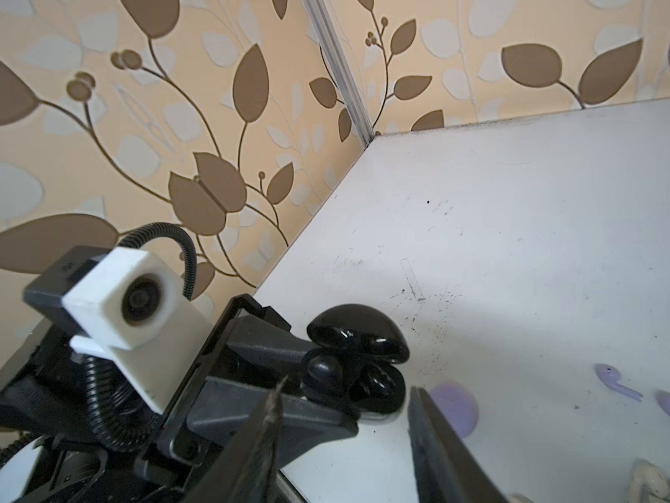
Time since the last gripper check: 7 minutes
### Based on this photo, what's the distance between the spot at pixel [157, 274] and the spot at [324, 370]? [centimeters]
8.6

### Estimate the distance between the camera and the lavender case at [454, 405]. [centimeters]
28.9

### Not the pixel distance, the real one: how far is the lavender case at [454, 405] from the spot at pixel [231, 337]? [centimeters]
24.0

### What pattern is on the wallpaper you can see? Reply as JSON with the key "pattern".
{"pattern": "leaves and branching stems"}

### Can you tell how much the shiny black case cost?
No, I can't tell its price.

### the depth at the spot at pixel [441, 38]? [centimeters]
57.4

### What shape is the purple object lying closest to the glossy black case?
Round

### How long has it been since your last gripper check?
7 minutes

